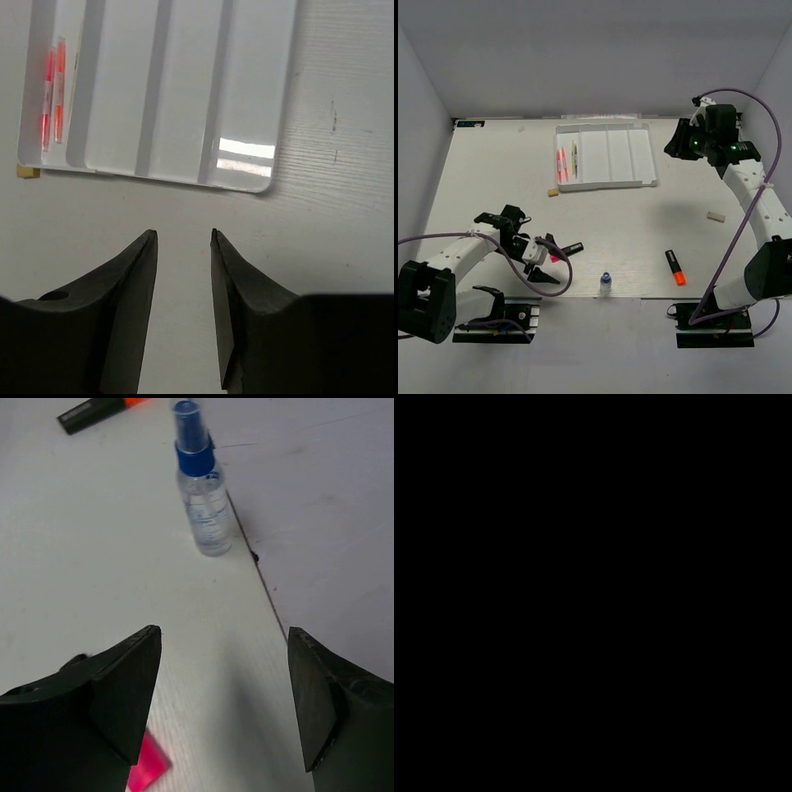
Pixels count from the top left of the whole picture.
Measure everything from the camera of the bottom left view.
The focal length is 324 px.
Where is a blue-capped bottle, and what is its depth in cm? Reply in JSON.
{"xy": [204, 489], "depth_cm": 20.5}
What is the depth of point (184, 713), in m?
0.23
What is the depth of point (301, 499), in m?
0.29
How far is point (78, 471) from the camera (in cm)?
32.6
